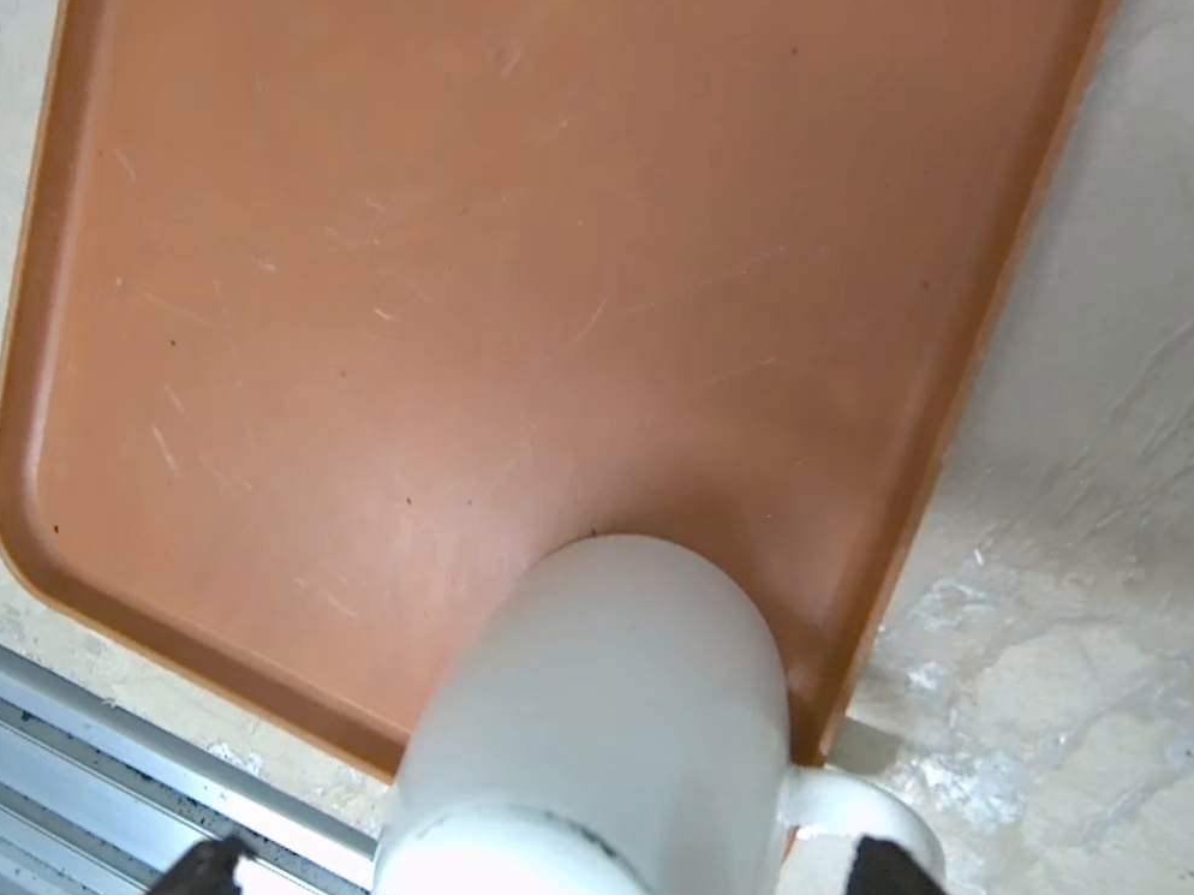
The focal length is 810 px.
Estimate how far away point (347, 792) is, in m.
0.254
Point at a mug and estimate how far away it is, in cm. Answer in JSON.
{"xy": [602, 799], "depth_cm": 12.3}
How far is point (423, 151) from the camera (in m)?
0.224
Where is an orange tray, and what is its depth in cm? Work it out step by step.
Position in the image: (578, 53)
Edges: (42, 126), (1003, 285)
Size in the image = sqrt((1003 - 42)^2 + (285 - 126)^2) = 974 px
Real size: about 27.3 cm
Distance = focal length * real size / size in the image = 810 * 27.3 / 974 = 22.7 cm
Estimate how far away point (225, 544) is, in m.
0.254
